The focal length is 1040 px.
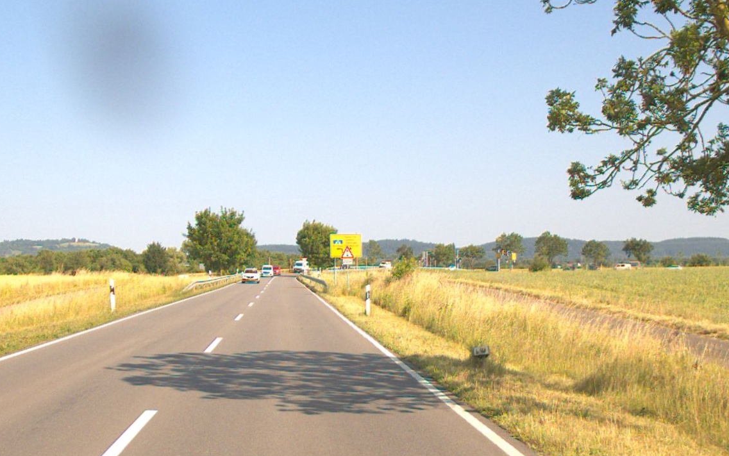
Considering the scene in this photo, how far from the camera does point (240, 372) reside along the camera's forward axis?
15349 millimetres

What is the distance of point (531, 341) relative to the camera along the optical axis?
21913mm

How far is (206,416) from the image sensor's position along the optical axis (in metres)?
10.8

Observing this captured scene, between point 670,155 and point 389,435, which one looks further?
point 670,155

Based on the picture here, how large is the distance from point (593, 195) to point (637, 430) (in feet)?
11.6

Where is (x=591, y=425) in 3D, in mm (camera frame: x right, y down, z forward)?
(2249, 1868, 10358)

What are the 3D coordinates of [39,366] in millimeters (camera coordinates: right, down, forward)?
(-5088, 2067, 15890)

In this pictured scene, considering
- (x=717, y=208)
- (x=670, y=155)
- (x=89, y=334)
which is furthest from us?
(x=89, y=334)

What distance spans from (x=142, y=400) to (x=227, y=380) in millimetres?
2219

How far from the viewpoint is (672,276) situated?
1925 inches

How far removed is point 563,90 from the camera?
10961mm

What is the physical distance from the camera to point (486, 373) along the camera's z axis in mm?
15293

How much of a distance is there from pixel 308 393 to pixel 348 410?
1.68 m

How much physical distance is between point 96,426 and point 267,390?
3409 millimetres

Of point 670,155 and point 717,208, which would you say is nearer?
point 670,155

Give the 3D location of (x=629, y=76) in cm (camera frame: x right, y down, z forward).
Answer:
(313, -171, 1252)

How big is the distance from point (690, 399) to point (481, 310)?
602 inches

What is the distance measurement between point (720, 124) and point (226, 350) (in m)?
9.68

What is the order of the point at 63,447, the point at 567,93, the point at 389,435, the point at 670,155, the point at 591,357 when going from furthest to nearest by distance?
the point at 591,357 → the point at 670,155 → the point at 567,93 → the point at 389,435 → the point at 63,447

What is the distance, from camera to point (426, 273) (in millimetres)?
46862

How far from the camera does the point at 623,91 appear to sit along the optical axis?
40.4ft

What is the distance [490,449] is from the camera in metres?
9.03

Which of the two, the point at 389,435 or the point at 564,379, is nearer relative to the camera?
the point at 389,435
